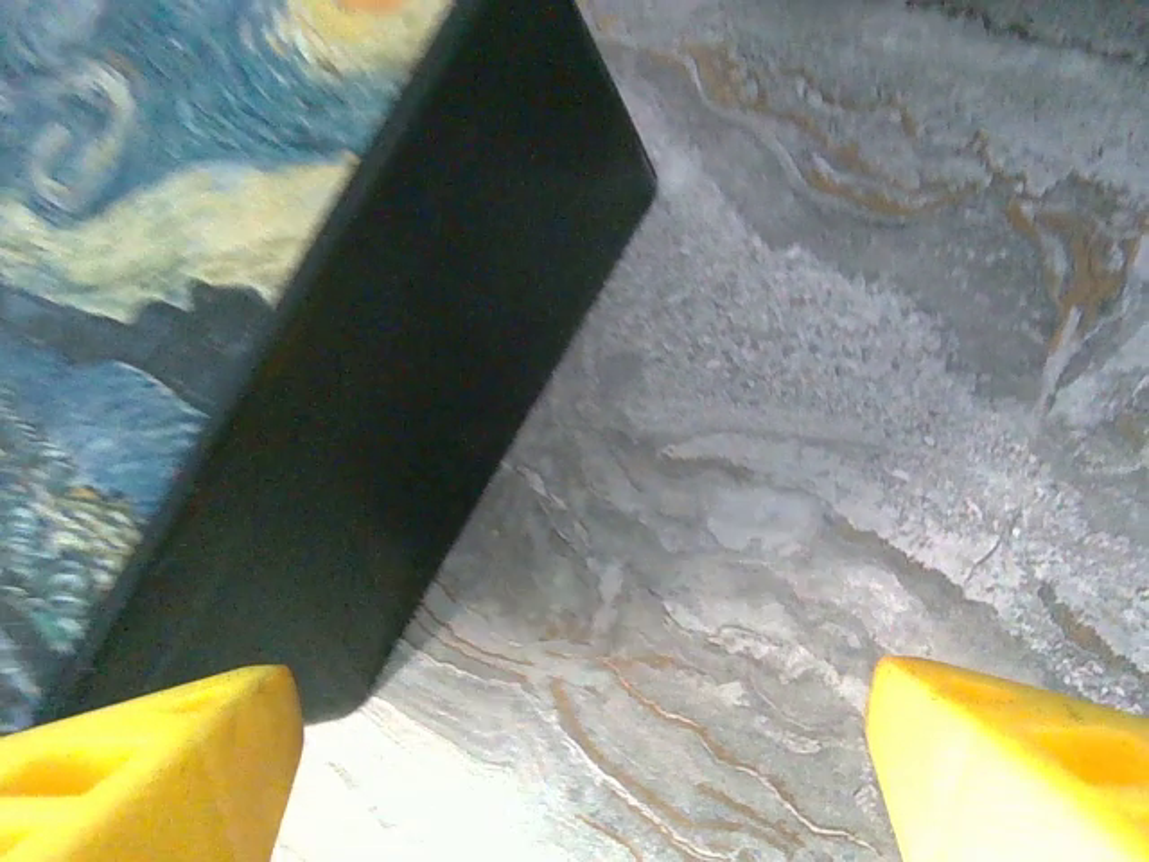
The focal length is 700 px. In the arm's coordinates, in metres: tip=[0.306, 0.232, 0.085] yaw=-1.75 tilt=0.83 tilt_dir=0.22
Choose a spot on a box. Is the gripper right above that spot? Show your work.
Box: at (359, 360)
Spot straight below the gripper: (705, 677)
Offset right in the image ≈ -0.041 m
Offset up in the image ≈ 0.056 m
Image right, in the arm's axes = (cos(yaw), sin(yaw)) = (cos(-1.75), sin(-1.75)) = (-0.178, -0.984)
Image up, in the arm's axes = (-sin(yaw), cos(yaw)) = (0.984, -0.178)
Move = offset right × image right + offset up × image up = -0.041 × (-0.178, -0.984) + 0.056 × (0.984, -0.178) = (0.062, 0.030) m
Goal = tip + move = (0.306, 0.232) + (0.062, 0.030) = (0.368, 0.262) m
Distance to move = √(0.062² + 0.030²) = 0.069 m
Lined up (within 0.02 m)? 0.069 ≥ 0.02, so no
